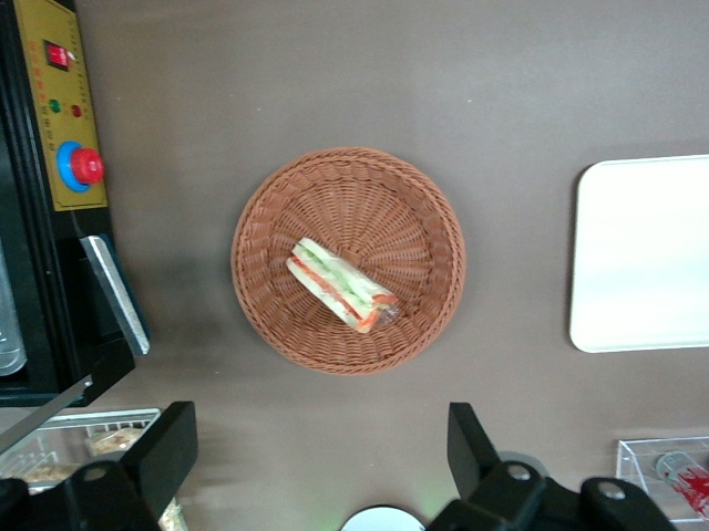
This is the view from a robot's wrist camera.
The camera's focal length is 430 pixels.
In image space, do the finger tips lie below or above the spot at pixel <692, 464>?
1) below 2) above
2
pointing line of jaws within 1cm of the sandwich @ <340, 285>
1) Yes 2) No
2
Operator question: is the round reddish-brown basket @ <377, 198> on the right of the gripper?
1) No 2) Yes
2
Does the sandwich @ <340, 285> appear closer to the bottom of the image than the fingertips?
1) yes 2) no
2
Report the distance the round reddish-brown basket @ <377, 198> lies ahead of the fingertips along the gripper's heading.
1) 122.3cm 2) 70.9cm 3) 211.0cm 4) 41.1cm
4
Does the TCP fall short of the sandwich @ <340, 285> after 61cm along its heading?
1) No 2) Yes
1
